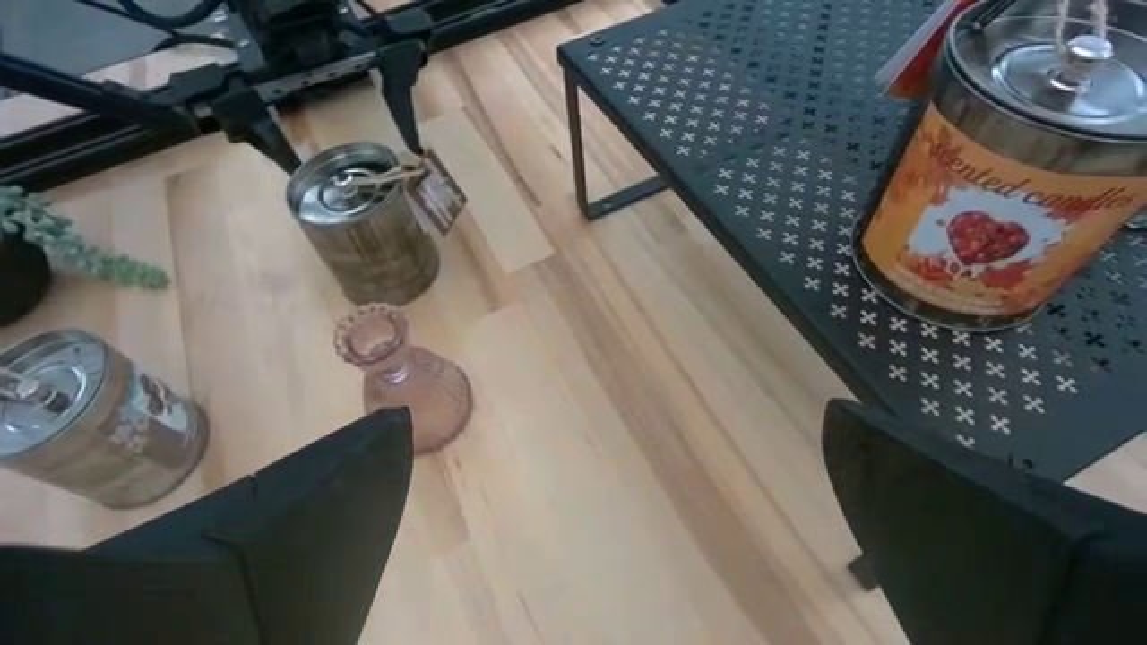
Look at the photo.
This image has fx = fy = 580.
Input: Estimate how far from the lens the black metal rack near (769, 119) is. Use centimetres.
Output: 30.1
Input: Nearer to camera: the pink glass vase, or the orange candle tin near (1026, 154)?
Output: orange candle tin
